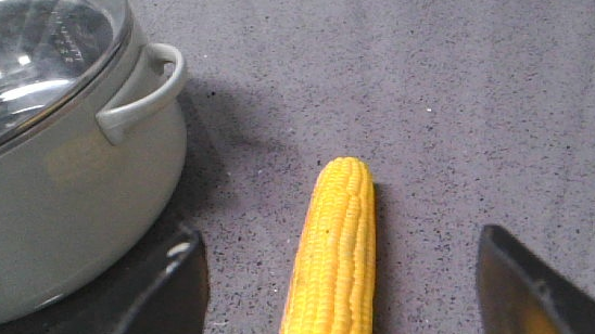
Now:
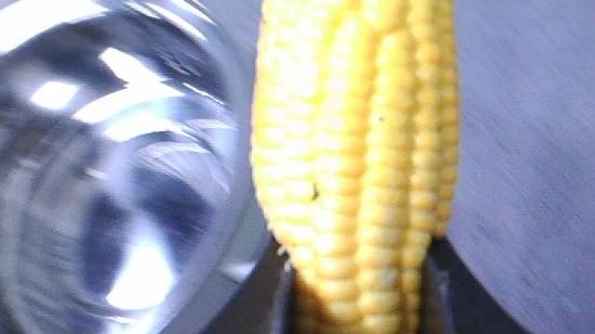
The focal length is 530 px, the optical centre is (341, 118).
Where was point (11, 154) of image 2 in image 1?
out of view
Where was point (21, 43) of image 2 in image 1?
out of view
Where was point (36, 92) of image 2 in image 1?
out of view
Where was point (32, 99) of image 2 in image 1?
out of view
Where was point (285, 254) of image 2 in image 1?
moved
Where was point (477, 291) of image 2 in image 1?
on the gripper
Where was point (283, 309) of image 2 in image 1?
on the gripper
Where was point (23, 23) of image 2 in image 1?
out of view
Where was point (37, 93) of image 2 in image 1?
out of view
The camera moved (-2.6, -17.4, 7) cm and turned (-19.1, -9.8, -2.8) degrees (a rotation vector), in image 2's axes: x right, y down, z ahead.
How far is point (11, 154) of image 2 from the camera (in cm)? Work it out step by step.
Same point in image 1: out of view, so can't triangulate
Depth ≈ 36.0 cm
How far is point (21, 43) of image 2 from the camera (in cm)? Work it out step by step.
Same point in image 1: out of view, so can't triangulate
Depth ≈ 34.4 cm
